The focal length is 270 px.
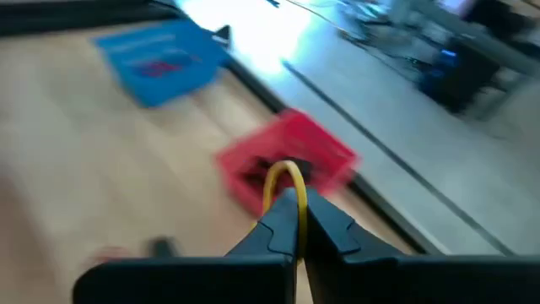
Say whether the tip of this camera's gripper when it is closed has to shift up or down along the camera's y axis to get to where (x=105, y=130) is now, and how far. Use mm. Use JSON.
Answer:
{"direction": "up", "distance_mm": 46}

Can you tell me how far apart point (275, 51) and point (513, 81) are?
2089mm

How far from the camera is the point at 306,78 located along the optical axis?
218.6cm

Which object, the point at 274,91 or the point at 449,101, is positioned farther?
the point at 449,101

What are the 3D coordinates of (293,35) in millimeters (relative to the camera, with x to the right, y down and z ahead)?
(173, -1115, 2610)

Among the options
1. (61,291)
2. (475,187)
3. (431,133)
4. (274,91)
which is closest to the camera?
(61,291)

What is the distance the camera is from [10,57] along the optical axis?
0.381 metres

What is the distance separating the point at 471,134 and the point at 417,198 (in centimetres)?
111.6

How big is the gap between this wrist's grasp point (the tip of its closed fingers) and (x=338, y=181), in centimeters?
22.1

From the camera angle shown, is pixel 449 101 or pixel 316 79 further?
pixel 449 101

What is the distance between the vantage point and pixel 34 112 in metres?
0.334

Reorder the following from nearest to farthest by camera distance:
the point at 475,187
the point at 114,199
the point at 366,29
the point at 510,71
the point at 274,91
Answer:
1. the point at 114,199
2. the point at 274,91
3. the point at 475,187
4. the point at 510,71
5. the point at 366,29

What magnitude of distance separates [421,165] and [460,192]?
0.294m

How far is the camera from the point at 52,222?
262mm

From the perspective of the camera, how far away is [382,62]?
8.884 feet

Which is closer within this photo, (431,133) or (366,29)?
(431,133)

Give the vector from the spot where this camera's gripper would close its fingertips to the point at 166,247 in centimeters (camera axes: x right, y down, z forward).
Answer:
(-11.4, 7.3, 15.1)

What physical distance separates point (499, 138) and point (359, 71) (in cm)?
135.3

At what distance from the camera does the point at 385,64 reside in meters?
2.697

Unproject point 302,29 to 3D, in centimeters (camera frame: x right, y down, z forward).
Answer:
(27.4, -121.9, 273.5)

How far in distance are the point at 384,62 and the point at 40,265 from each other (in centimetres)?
298.5

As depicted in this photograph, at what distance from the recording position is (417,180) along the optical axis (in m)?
1.755

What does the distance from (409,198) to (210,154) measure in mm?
1577

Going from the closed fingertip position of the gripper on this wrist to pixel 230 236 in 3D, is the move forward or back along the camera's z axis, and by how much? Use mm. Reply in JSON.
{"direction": "forward", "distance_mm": 191}

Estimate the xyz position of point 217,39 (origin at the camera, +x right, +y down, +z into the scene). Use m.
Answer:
(-0.109, -0.213, 0.516)

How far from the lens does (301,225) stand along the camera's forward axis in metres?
0.083

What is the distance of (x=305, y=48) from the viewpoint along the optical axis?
250.0 centimetres
